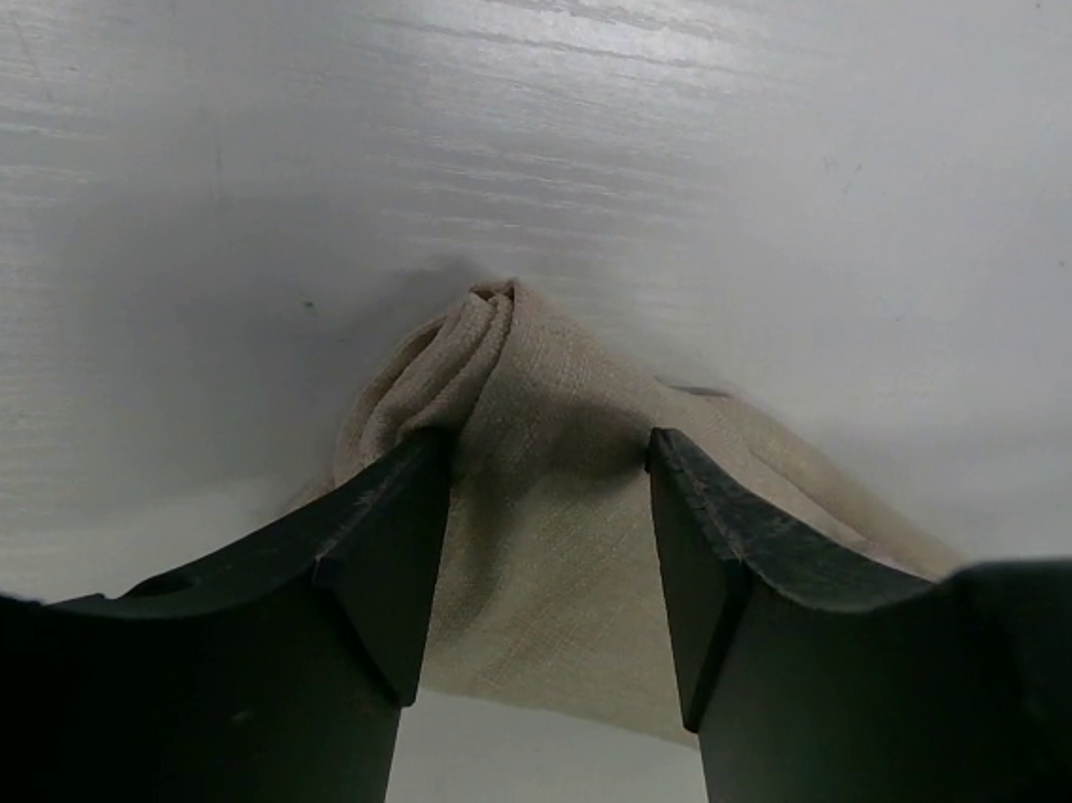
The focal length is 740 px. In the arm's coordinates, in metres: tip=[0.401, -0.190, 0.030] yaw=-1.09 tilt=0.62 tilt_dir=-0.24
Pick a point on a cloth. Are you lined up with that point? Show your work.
Cloth: at (547, 609)
Spot straight below the gripper: (539, 430)
Offset right in the image ~ 0.000 m
Offset up in the image ~ -0.050 m
Image right, in the arm's axes = (cos(yaw), sin(yaw)) = (cos(-1.09), sin(-1.09)) = (0.462, -0.887)
Image up, in the arm's axes = (-sin(yaw), cos(yaw)) = (0.887, 0.462)
Move = offset right * image right + offset up * image up = 0.000 * (0.462, -0.887) + (-0.050) * (0.887, 0.462) = (-0.044, -0.023) m
Goal = tip + move = (0.401, -0.190) + (-0.044, -0.023) = (0.357, -0.213) m
Length of the move = sqrt((-0.044)**2 + (-0.023)**2) = 0.050 m
Lined up (within 0.02 m)? 0.050 >= 0.02, so no
